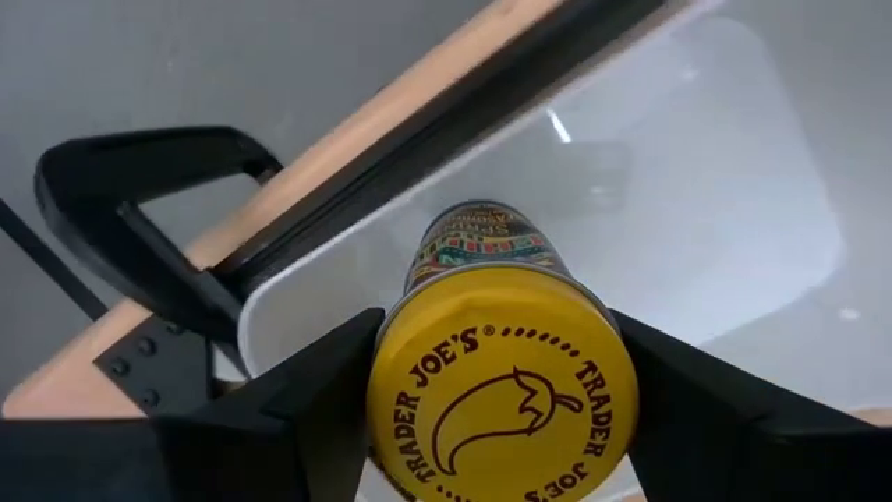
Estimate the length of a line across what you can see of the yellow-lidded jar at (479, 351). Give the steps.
True size ≈ 4.2 cm
Edge pixels: (377, 351), (626, 351)
Apparent size = 626 - 377 = 249 px
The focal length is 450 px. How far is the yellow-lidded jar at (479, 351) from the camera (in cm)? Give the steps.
Distance = focal length × true size / apparent size = 450 × 4.2 / 249 = 7.6 cm
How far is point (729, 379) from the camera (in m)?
0.069
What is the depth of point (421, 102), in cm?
14.9
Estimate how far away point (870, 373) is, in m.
0.194
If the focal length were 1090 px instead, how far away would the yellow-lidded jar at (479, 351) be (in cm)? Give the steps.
Distance = focal length × true size / apparent size = 1090 × 4.2 / 249 = 18.4 cm
